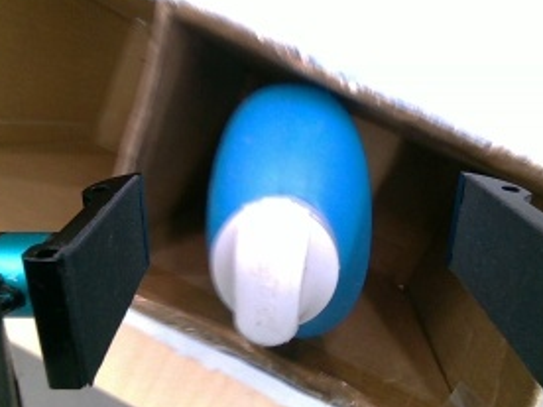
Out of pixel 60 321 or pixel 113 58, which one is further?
pixel 113 58

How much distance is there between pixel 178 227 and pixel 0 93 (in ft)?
0.357

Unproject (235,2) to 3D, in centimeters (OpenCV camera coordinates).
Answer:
(-2.5, -13.5, 28.3)

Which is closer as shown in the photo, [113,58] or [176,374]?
[113,58]

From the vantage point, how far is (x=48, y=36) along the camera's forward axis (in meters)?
0.218

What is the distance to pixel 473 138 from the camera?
0.406 feet

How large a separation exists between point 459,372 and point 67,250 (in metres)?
0.183

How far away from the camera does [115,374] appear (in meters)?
0.361

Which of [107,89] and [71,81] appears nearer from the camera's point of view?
[71,81]

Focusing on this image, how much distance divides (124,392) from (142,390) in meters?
0.017

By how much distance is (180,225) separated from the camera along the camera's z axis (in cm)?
22.1

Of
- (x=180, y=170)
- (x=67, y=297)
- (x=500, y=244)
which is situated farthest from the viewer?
(x=180, y=170)

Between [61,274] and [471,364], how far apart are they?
178 millimetres

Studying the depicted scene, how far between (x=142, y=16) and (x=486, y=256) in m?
0.250

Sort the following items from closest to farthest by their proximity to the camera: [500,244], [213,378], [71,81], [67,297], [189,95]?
[67,297], [500,244], [189,95], [71,81], [213,378]

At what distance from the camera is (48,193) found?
19.6 centimetres

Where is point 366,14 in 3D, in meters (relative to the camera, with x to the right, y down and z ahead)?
(0.061, -0.122, 0.273)

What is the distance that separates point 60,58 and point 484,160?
0.222 meters

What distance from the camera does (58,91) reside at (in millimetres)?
244

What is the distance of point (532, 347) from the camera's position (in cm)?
7.9

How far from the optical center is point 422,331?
0.240m

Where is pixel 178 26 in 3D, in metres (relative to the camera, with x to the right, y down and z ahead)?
(-0.031, -0.059, 0.139)

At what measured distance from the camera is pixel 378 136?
283 mm
